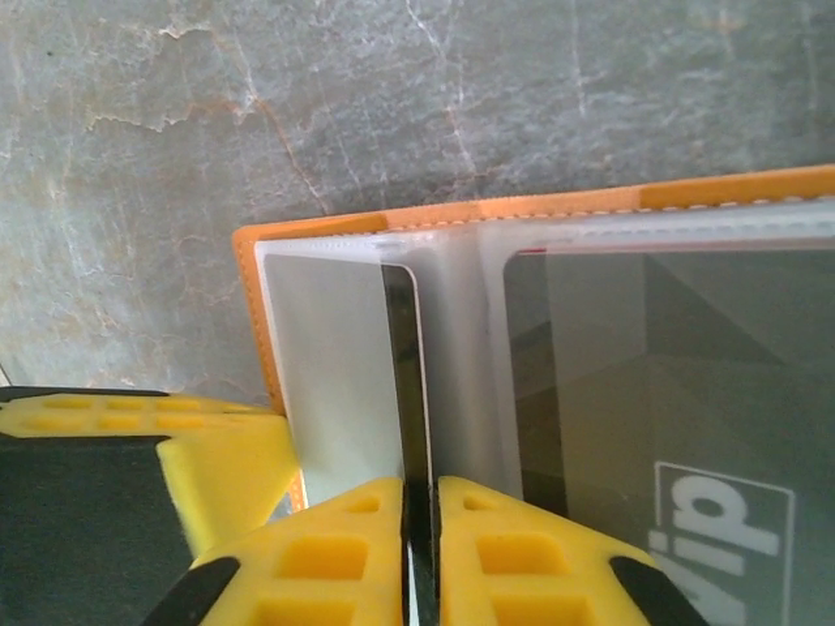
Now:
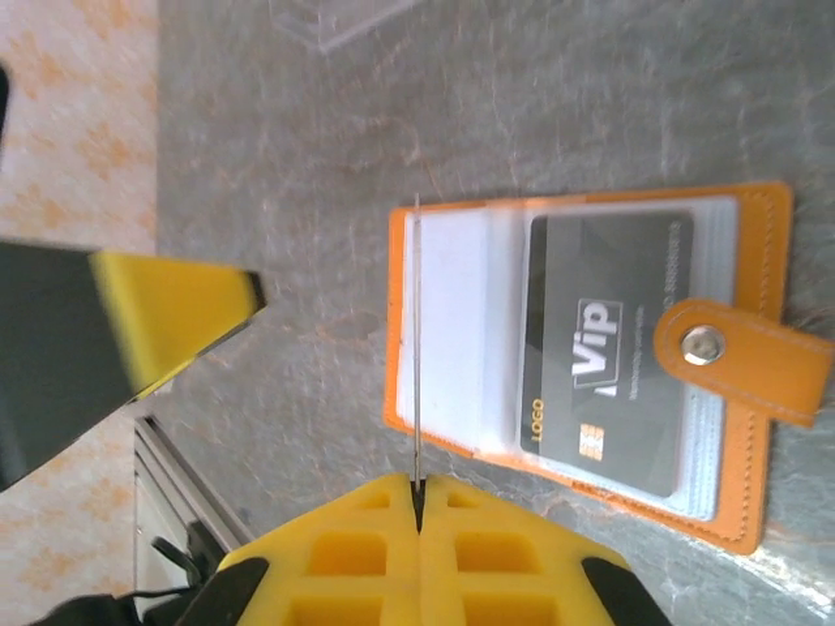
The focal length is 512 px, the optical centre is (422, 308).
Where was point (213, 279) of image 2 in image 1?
moved
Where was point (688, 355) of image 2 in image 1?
out of view
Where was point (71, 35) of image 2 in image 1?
out of view
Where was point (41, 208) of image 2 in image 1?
out of view
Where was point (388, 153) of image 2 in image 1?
[202, 98]
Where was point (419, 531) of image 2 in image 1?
on the gripper
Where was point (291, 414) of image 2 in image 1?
hidden
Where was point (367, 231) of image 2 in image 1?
[200, 246]
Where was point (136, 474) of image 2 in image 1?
hidden
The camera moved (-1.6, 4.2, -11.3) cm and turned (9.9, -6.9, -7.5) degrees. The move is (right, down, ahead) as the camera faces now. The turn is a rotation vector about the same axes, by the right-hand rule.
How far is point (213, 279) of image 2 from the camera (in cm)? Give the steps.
Same point in image 1: it moved, so can't triangulate
Depth by eye ≈ 13.8 cm
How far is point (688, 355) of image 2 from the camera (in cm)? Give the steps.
Same point in image 1: out of view, so can't triangulate
Depth by eye ≈ 12.8 cm
